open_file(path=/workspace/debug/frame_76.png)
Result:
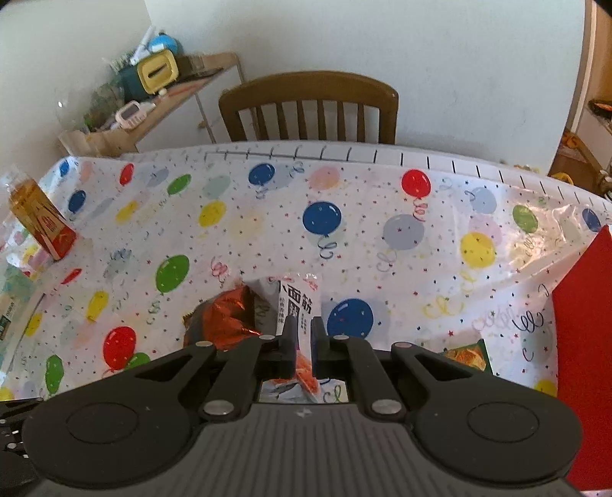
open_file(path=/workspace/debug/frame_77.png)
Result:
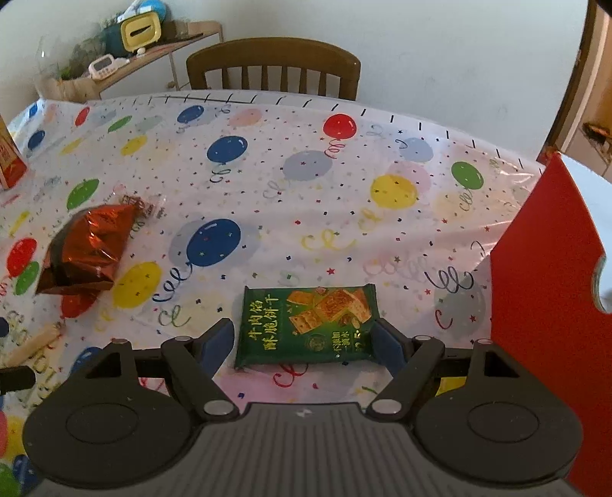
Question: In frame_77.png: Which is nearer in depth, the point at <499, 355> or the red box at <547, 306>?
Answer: the point at <499, 355>

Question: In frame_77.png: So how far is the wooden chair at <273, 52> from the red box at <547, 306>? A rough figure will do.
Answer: 71 centimeters

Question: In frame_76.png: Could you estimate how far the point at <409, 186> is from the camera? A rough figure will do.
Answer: 33 centimeters

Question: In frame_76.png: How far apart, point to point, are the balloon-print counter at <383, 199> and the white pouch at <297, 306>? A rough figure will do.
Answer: 18 centimeters

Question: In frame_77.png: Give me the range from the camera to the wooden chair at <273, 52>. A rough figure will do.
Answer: 55 centimeters

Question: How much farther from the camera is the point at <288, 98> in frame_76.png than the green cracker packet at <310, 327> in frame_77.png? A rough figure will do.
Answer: 48 centimeters

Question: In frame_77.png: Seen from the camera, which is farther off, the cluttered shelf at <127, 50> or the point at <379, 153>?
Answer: the cluttered shelf at <127, 50>

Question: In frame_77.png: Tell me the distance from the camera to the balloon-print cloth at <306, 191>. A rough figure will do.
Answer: 24 centimeters

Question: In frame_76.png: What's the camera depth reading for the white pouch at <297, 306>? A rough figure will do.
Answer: 21 centimeters

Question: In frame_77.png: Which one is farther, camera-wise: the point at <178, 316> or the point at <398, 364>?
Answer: the point at <178, 316>

